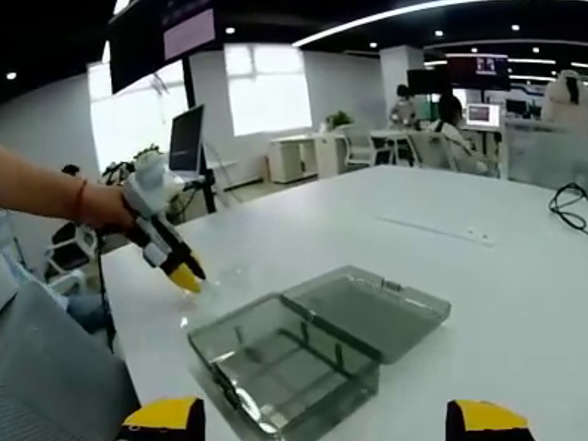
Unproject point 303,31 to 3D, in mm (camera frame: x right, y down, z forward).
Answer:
(87, -3582, 5170)

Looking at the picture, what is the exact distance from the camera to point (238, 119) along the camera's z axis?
5.272m

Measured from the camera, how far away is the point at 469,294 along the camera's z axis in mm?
356

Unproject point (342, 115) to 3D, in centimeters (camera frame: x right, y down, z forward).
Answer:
(69.0, -160.3, 451.3)

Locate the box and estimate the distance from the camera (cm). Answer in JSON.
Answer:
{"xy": [284, 364], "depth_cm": 29.7}

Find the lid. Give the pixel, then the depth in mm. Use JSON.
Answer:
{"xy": [370, 309], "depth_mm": 327}

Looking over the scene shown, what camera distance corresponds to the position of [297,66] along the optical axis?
570.0 centimetres

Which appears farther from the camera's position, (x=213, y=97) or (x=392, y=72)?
(x=392, y=72)

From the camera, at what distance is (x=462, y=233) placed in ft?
1.786

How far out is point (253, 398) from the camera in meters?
0.257

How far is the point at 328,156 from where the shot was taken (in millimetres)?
4202

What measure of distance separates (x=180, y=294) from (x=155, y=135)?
15.770 ft

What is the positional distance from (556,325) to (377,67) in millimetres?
7509

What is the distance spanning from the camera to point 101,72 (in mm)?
3925

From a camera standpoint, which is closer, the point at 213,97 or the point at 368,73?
the point at 213,97

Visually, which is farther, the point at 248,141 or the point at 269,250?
the point at 248,141

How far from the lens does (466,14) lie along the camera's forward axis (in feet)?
12.489

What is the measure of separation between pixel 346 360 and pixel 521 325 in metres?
0.212

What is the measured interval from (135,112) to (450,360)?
207.22 inches
